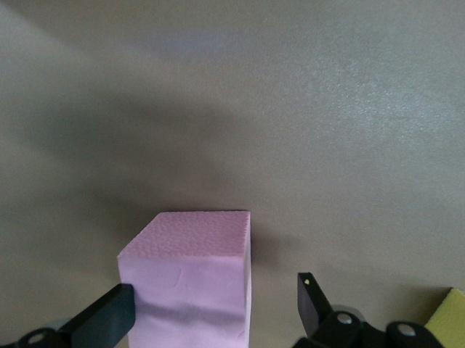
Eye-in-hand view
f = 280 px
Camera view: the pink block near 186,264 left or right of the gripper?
left
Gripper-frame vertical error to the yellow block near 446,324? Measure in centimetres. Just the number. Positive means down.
3.5
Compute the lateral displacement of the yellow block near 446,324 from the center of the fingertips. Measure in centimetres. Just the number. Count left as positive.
-14.4
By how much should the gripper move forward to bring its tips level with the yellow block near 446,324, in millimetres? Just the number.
6
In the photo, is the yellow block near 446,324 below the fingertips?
yes
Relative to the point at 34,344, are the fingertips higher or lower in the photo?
higher
